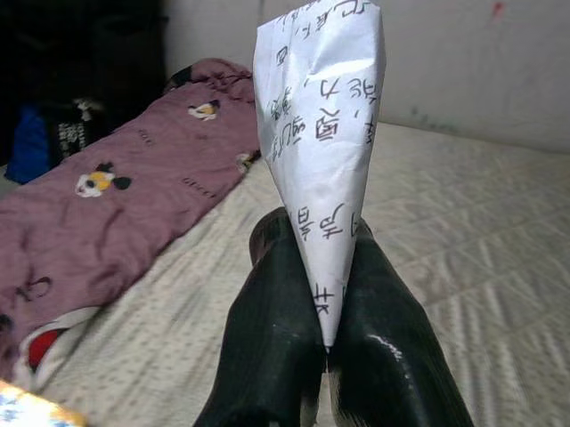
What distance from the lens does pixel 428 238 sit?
752 millimetres

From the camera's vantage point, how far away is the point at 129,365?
19.00 inches

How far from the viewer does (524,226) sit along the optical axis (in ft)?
2.69

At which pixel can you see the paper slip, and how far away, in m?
(321,169), 0.064 m

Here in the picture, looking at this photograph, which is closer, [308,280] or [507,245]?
[308,280]

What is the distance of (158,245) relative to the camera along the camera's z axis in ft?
2.17

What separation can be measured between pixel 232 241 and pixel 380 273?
654 mm

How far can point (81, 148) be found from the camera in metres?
1.29

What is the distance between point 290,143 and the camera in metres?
0.07

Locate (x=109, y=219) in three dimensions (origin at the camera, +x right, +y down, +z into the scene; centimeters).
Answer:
(-33.1, 1.6, 69.1)

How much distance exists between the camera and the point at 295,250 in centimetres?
6.7

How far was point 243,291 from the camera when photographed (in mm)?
65

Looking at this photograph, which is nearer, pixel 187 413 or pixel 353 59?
pixel 353 59

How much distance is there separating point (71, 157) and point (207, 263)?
516mm

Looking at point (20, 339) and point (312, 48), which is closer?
point (312, 48)

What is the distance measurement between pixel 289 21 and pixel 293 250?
0.06 meters

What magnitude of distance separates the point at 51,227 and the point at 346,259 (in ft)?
2.48

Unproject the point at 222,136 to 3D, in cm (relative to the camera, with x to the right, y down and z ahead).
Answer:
(-17.3, -20.9, 102.1)
